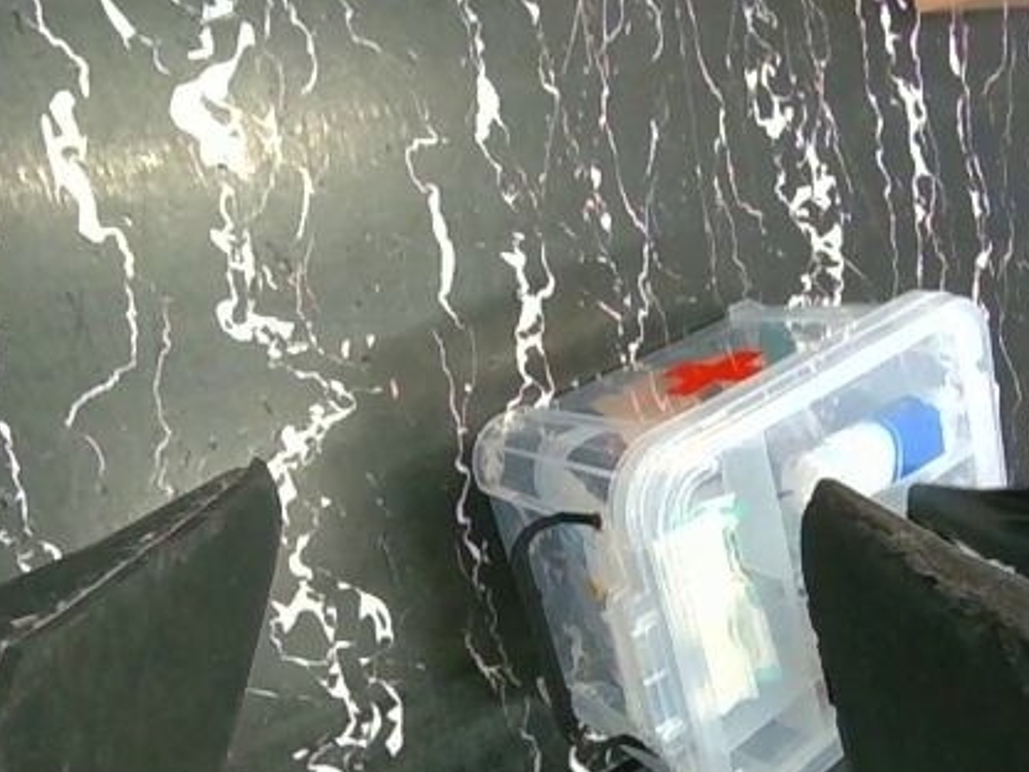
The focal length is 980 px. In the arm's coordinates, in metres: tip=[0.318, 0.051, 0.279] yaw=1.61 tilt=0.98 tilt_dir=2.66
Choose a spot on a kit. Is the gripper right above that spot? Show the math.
Kit: pixel (763, 545)
Spot straight below the gripper: (125, 388)
Gap right in the image ≈ 0.205 m
Gap up in the image ≈ -0.063 m
Image right, in the arm's axes = (cos(yaw), sin(yaw)) = (cos(1.61), sin(1.61)) = (-0.039, 0.999)
Image up, in the arm's axes = (-sin(yaw), cos(yaw)) = (-0.999, -0.039)
Move = gap right · image right + gap up · image up = 0.205 · (-0.039, 0.999) + (-0.063) · (-0.999, -0.039) = (0.055, 0.207) m
Goal = tip + move = (0.318, 0.051) + (0.055, 0.207) = (0.373, 0.258) m
Distance to move = √(0.055² + 0.207²) = 0.214 m
Lined up (within 0.02 m)? 0.214 ≥ 0.02, so no
